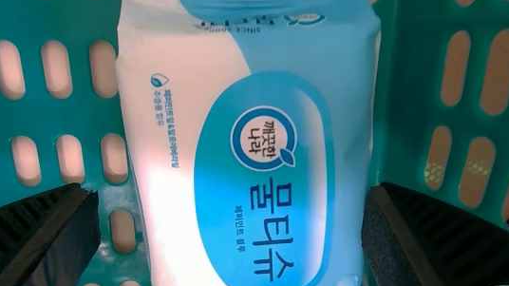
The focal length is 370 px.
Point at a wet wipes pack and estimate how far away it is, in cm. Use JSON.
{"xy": [247, 72], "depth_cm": 11.2}
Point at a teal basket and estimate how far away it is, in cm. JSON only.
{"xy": [460, 129], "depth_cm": 13.2}
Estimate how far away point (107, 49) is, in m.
0.147
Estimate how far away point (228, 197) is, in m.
0.120
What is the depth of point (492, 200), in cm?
12.2
